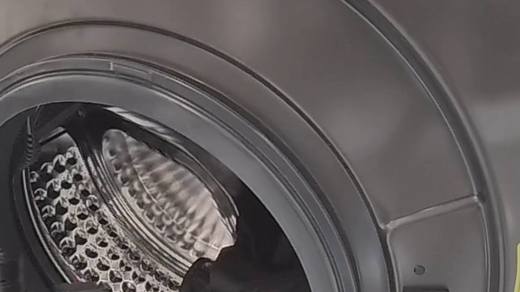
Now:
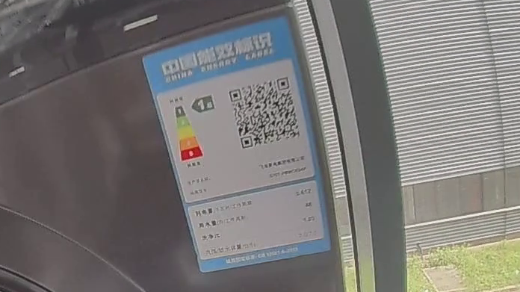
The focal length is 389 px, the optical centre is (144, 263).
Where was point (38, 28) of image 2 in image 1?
out of view
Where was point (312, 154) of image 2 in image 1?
moved
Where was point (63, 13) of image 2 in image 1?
out of view
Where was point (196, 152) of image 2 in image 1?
out of view
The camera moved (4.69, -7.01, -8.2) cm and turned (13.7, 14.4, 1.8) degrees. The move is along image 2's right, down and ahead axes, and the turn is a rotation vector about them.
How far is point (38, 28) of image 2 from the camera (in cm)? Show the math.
In image 1: out of view, so can't triangulate
Depth: about 16.4 cm
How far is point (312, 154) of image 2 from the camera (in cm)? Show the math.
In image 1: it moved, so can't triangulate
Depth: about 16.3 cm
